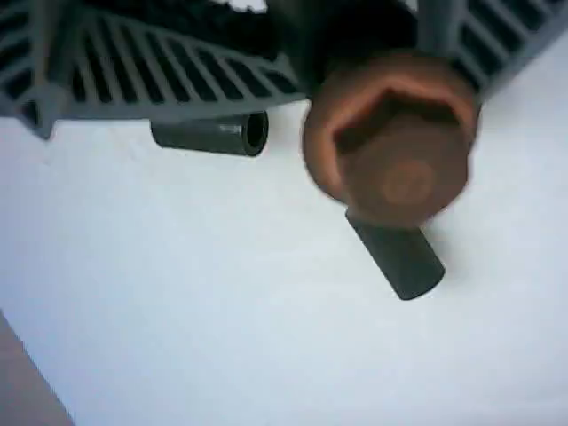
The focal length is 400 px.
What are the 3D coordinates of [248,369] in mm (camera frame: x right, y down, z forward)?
(-14, 88, 221)

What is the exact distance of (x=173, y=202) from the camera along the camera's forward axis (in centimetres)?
24.8

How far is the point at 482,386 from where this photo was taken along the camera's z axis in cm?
26.6

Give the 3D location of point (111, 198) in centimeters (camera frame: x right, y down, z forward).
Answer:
(-9.4, -0.6, 23.4)

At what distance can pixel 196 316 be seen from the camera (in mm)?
224

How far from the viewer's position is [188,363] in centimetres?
21.2

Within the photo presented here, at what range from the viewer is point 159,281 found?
22.4cm

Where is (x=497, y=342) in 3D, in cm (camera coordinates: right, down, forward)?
(14.4, 8.7, 26.2)

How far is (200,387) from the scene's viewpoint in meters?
0.21

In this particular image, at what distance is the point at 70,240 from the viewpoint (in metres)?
0.22

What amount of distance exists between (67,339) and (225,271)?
88 mm

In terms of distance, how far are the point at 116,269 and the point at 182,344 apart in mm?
54

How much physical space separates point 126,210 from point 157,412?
108 mm

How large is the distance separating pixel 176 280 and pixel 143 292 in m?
0.02

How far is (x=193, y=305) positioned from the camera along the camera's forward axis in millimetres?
226

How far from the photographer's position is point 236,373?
218 millimetres

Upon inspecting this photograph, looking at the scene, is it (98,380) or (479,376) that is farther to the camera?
(479,376)

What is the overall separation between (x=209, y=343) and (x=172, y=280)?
40 millimetres
